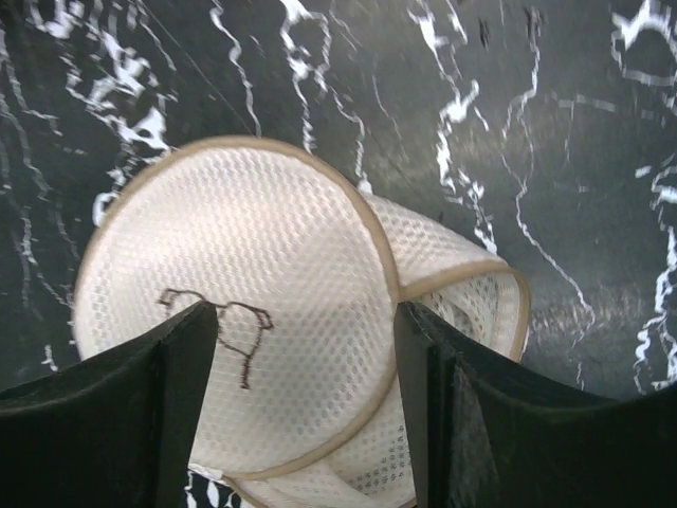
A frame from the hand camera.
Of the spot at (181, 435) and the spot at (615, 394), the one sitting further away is the spot at (615, 394).
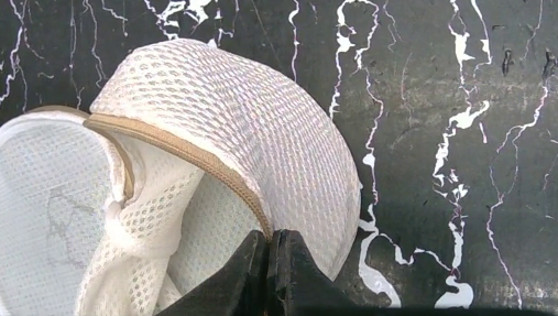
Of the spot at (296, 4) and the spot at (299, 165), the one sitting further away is the spot at (296, 4).
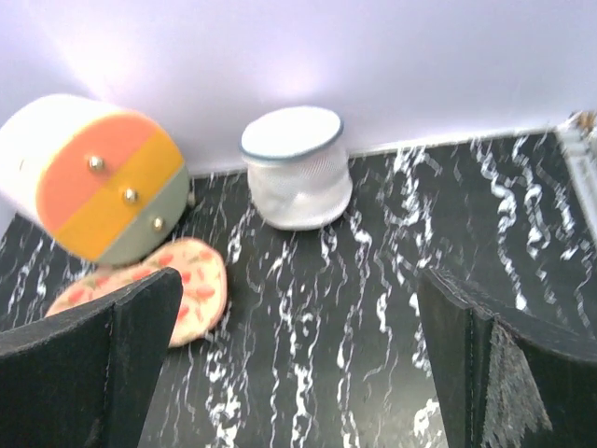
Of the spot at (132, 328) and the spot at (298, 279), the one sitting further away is the spot at (298, 279).
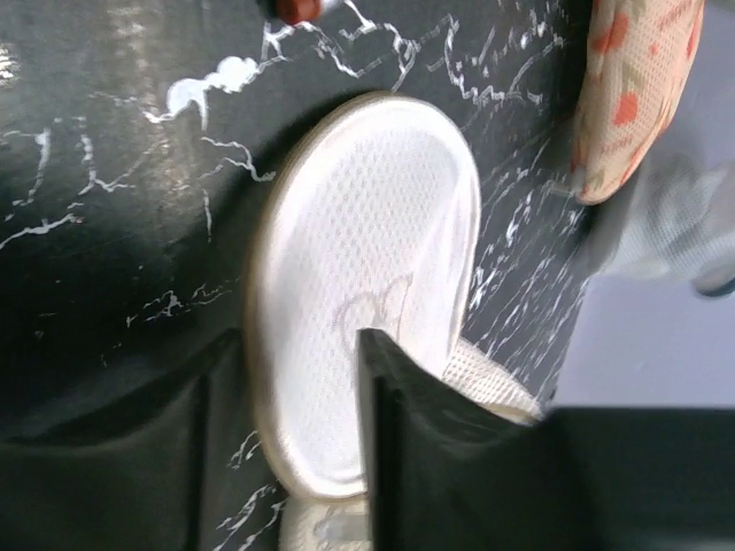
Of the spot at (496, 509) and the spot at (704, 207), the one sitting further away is the spot at (704, 207).
